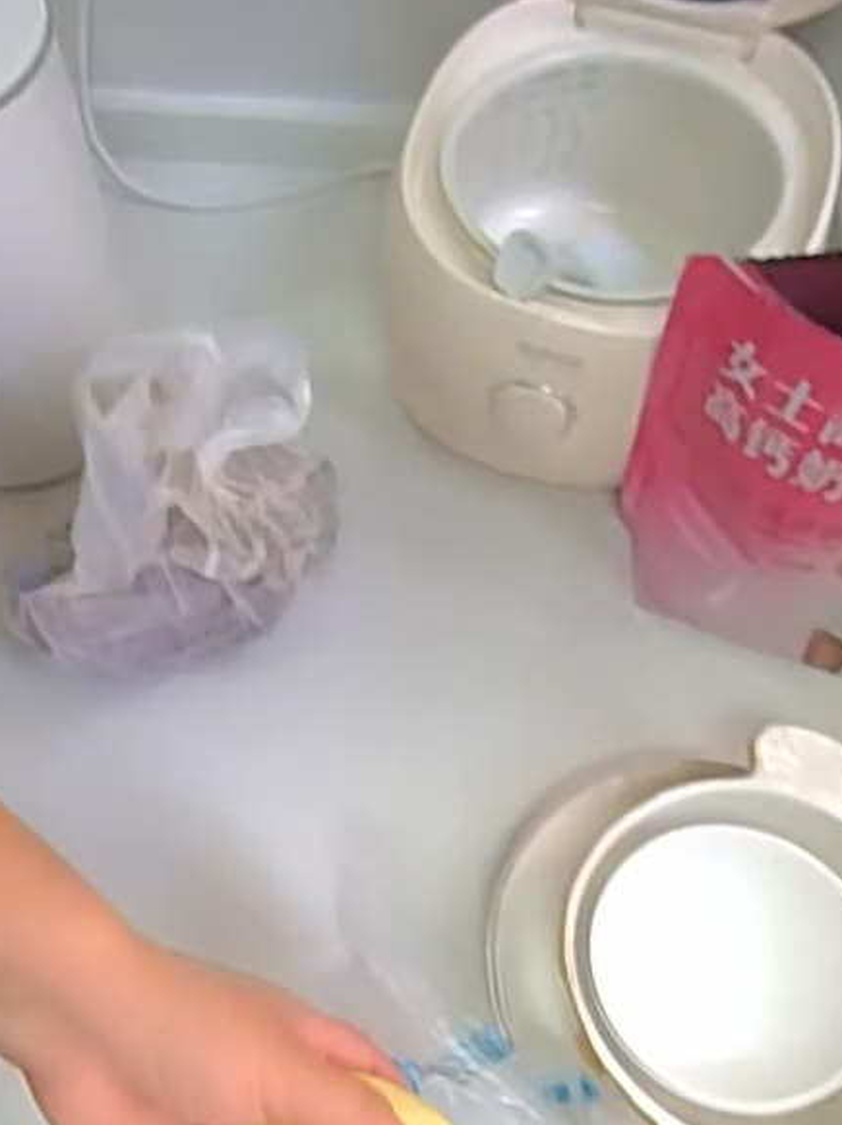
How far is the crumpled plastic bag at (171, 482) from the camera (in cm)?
55.6
